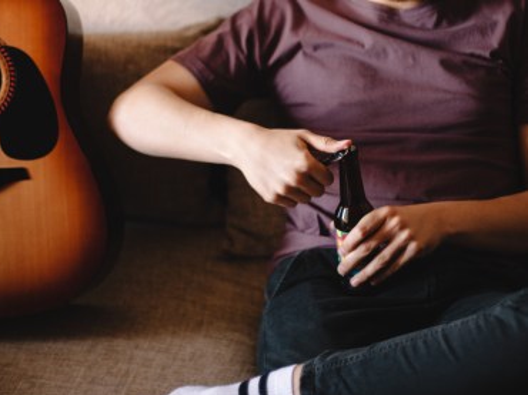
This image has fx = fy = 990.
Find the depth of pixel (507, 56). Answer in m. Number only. 1.6
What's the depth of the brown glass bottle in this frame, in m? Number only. 1.4
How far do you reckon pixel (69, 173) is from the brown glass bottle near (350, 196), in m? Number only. 0.5
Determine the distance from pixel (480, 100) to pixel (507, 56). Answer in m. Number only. 0.1
